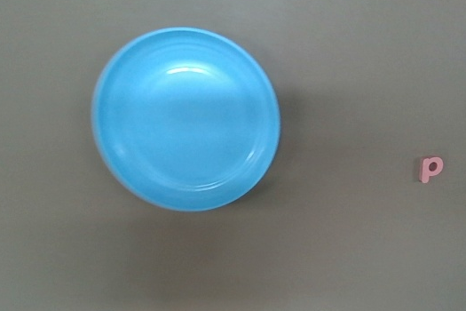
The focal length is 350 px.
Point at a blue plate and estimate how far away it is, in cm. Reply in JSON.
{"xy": [185, 114], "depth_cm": 38.1}
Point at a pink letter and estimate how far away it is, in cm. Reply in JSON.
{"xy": [432, 165], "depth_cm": 41.5}
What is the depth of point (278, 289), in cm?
47.8
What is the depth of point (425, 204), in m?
0.43
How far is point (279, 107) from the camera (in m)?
0.39
